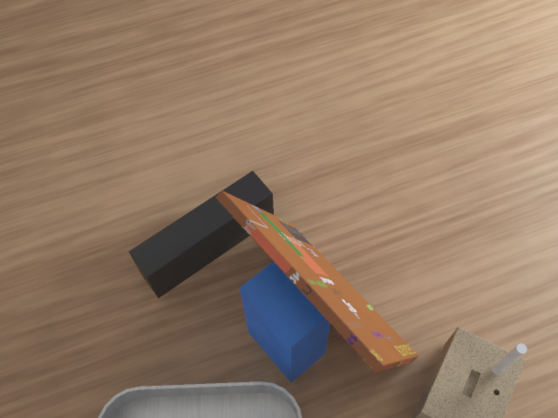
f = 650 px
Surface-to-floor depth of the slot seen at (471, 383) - 4 millimeters
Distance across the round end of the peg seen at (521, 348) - 6 millimeters
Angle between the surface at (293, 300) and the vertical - 90 degrees
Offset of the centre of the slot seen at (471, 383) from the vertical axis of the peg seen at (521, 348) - 21 millimeters
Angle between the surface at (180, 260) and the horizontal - 89 degrees
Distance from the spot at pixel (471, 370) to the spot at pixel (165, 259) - 236 millimeters
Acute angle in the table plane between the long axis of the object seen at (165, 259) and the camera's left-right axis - 37 degrees
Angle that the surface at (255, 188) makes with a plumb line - 90 degrees
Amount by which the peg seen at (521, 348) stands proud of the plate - 56 millimeters
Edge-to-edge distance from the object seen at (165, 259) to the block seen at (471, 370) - 173 millimeters
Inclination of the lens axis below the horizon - 63 degrees
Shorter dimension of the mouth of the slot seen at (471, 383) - 6 millimeters
